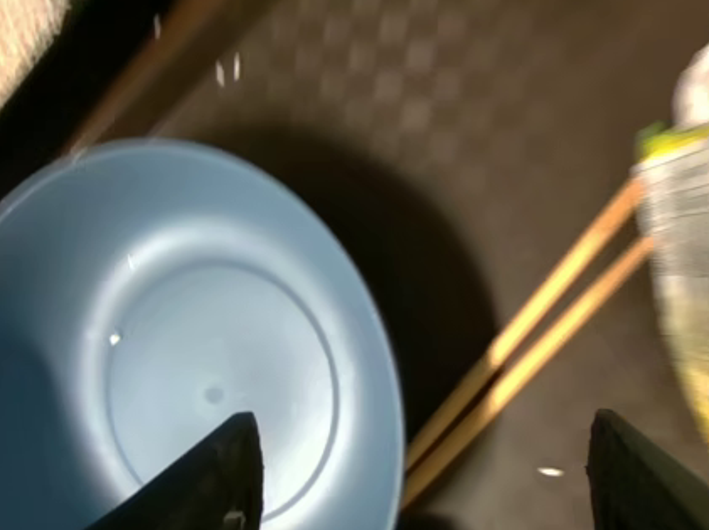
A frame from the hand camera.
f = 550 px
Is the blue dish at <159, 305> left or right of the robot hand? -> left
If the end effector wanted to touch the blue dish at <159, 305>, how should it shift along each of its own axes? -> left 0.126 m, down 0.052 m, forward 0.144 m
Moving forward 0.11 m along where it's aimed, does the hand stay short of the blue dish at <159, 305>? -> yes
